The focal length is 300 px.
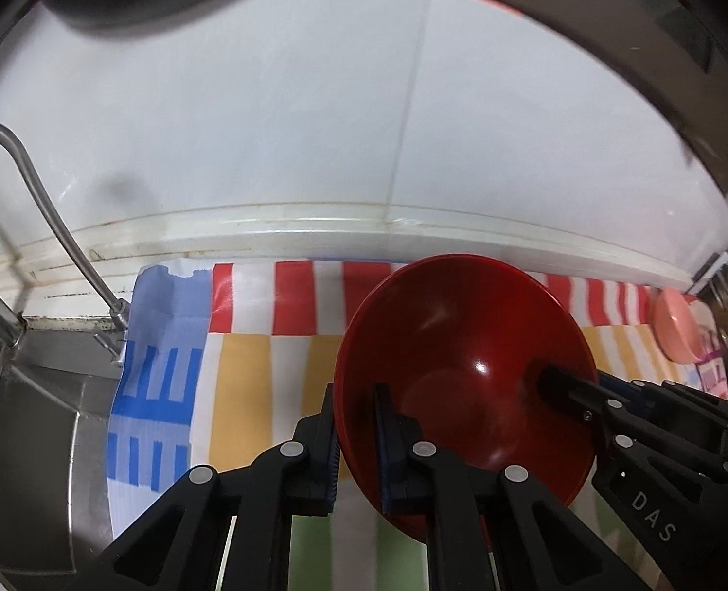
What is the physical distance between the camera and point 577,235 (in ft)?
0.888

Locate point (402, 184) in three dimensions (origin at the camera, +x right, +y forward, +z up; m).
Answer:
(0.031, 0.224, 0.088)

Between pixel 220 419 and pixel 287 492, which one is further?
pixel 220 419

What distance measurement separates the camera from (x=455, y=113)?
175 millimetres

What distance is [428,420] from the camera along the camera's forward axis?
13.6cm

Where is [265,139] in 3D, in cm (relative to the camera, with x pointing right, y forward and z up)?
(-6.8, 18.2, 11.1)

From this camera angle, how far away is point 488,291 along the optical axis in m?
0.134

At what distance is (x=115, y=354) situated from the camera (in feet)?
0.530

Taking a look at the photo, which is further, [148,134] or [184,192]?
[184,192]

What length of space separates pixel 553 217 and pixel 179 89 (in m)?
0.338

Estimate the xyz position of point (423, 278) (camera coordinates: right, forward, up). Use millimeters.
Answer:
(26, 129, 7)

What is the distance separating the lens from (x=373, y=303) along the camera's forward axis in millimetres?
115

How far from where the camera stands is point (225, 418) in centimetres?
17.1

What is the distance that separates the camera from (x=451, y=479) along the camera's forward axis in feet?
0.197

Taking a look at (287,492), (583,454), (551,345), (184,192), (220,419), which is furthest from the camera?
(184,192)

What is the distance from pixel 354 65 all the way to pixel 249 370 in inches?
8.55

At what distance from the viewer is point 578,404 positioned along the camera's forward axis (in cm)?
9.1

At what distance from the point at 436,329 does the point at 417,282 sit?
0.029 meters

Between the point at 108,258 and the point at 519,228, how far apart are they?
0.415 m

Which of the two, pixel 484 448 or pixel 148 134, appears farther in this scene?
pixel 148 134

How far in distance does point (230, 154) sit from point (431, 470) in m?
0.223

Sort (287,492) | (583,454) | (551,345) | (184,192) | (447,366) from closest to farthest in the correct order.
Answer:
(287,492) → (583,454) → (551,345) → (447,366) → (184,192)

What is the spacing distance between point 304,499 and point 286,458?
1.2cm
